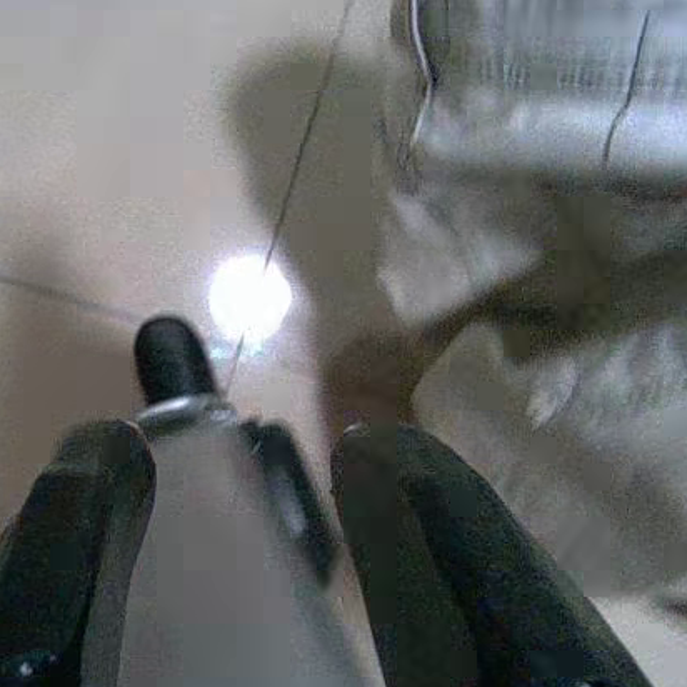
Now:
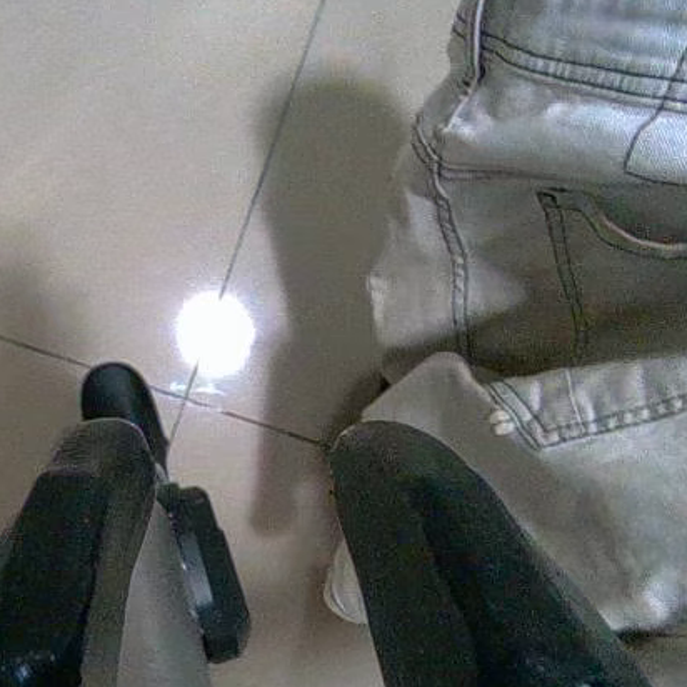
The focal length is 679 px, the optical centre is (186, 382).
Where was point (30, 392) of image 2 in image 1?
[79, 348]
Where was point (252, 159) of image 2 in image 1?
[298, 101]
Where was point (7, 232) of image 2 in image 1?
[51, 187]
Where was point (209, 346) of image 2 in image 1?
[261, 296]
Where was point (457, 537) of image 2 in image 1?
on the gripper
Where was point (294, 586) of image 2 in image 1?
hidden
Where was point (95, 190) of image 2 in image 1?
[138, 140]
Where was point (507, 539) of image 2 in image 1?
on the gripper
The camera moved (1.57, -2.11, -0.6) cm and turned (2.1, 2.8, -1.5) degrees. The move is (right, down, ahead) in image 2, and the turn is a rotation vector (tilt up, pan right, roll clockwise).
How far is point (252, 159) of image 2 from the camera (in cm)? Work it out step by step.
Same point in image 1: (298, 101)
Lens distortion: small
Without the rotation = (298, 101) rotated by (-2.1, -2.8, 1.5) degrees = (270, 134)
Shift in y = 134 − 159 = -25 px
Pixels from centre = 134 − 382 = -248 px
Depth = (focal length × move down − pixels from centre × move ahead) ÷ shift = (679 × (-2.11) − (-248) × (-0.6)) ÷ (-25) = (-1432.69 − 148.8) ÷ (-25) = -1581.49 ÷ (-25) = 63.3 cm
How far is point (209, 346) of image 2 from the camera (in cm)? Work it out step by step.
Same point in image 1: (261, 296)
Lens distortion: small
Without the rotation = (261, 296) rotated by (-2.1, -2.8, 1.5) degrees = (229, 323)
Shift in y = 323 − 346 = -23 px
Pixels from centre = 323 − 382 = -59 px
Depth = (focal length × move down − pixels from centre × move ahead) ÷ shift = (679 × (-2.11) − (-59) × (-0.6)) ÷ (-23) = (-1432.69 − 35.4) ÷ (-23) = -1468.09 ÷ (-23) = 63.8 cm
